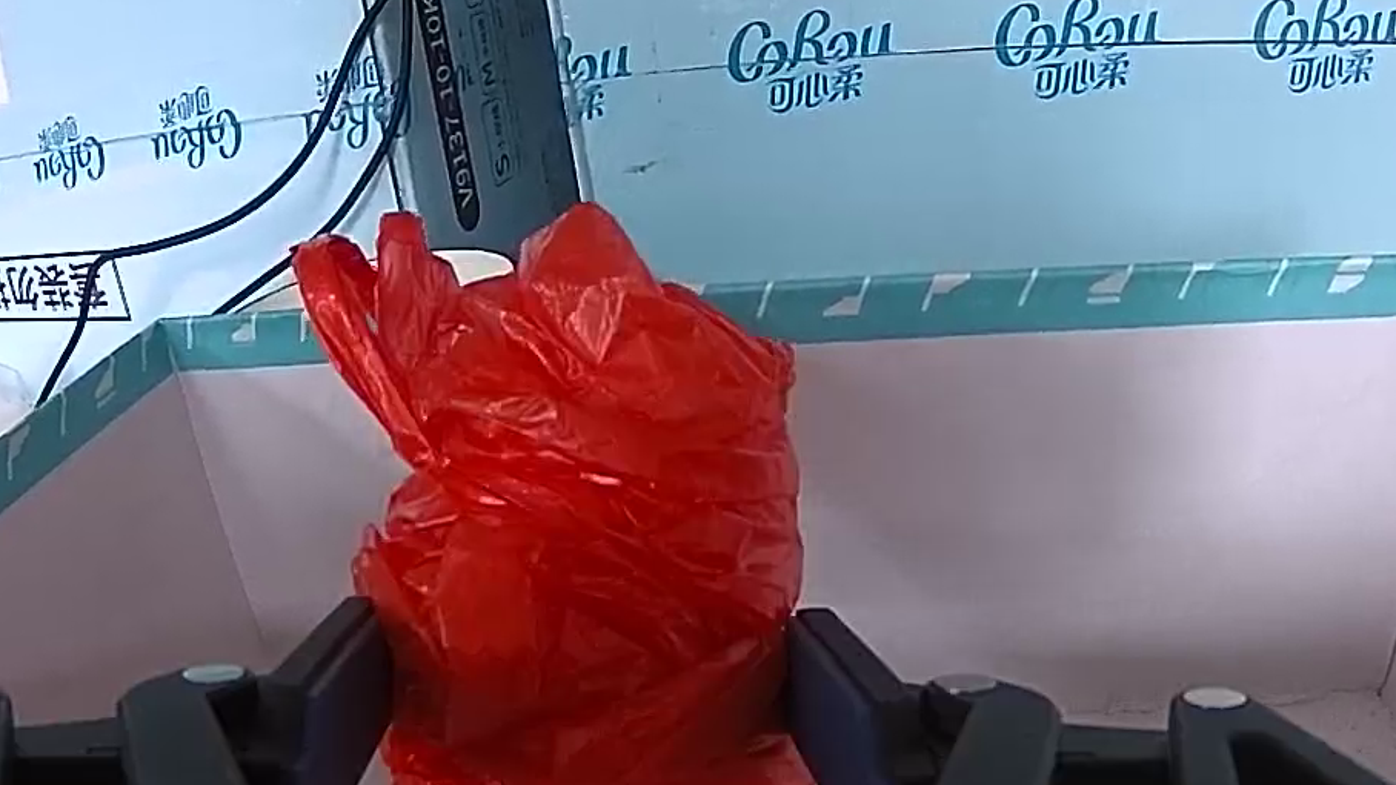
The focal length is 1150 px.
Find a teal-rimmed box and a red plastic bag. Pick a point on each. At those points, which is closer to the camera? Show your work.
Teal-rimmed box: pixel (1113, 289), depth ~ 19.8 cm
Red plastic bag: pixel (591, 558), depth ~ 11.7 cm
Compare the depths: 11.7 < 19.8
Closer to the camera: red plastic bag
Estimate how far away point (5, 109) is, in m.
0.461
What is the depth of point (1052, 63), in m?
0.312
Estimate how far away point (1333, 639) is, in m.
0.214
